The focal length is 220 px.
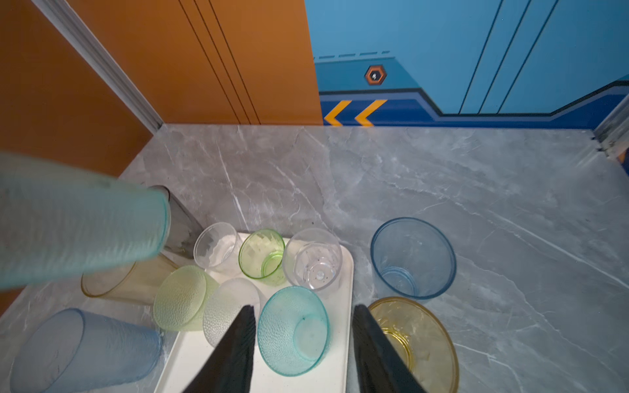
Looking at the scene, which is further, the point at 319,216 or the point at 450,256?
the point at 319,216

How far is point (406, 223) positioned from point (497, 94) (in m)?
0.403

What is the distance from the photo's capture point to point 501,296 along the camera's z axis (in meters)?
0.312

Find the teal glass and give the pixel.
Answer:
(292, 330)

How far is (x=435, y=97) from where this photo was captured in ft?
1.603

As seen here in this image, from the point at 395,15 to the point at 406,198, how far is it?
0.314 metres

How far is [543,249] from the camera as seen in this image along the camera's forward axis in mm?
334

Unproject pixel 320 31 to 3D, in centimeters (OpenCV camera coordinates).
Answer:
(2.7, -30.2, 44.9)

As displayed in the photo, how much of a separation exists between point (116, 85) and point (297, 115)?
567 mm

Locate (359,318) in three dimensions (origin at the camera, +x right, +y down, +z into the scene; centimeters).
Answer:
(2.0, 4.6, 8.4)

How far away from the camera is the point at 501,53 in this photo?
1.312 ft

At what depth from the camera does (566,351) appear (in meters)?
0.269

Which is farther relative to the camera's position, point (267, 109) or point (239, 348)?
point (267, 109)

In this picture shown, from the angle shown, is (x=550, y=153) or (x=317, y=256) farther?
(x=550, y=153)

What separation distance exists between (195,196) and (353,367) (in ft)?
1.523

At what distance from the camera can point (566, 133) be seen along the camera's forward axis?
1.436 ft

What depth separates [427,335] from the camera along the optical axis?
0.201m

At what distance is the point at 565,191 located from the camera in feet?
1.231
